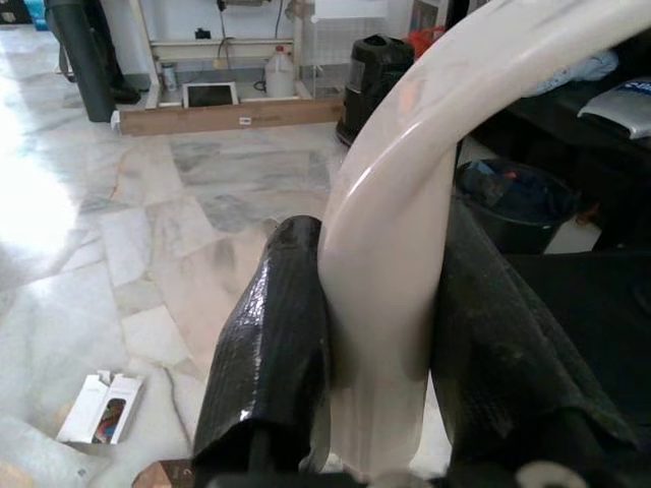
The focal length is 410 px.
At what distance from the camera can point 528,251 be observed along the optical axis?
91.0 centimetres

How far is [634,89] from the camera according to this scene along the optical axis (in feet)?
2.739

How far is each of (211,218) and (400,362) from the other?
1.227m

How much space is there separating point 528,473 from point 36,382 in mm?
976

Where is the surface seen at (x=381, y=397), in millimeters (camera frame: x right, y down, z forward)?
(11, 30, 77)

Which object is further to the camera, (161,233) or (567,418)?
(161,233)

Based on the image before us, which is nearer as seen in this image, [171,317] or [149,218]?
[171,317]

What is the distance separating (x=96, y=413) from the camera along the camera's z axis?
73.4 cm

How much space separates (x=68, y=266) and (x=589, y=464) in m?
1.210

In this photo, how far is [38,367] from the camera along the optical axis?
833 millimetres

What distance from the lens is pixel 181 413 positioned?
2.505ft

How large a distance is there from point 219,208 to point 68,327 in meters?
0.529

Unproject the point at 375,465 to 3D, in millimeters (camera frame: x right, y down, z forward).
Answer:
(11, 50, 89)

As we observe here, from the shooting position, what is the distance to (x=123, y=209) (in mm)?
1261

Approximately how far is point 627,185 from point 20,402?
126.8 centimetres

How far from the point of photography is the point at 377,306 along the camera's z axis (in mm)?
63

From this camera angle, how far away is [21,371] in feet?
2.704

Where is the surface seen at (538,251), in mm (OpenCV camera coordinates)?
(480, 33, 921)

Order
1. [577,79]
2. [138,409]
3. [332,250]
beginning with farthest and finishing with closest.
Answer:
[577,79] > [138,409] > [332,250]

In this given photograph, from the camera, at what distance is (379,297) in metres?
0.063

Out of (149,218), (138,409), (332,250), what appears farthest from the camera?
(149,218)

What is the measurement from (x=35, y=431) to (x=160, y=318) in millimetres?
294

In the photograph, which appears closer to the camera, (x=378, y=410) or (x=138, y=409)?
(x=378, y=410)
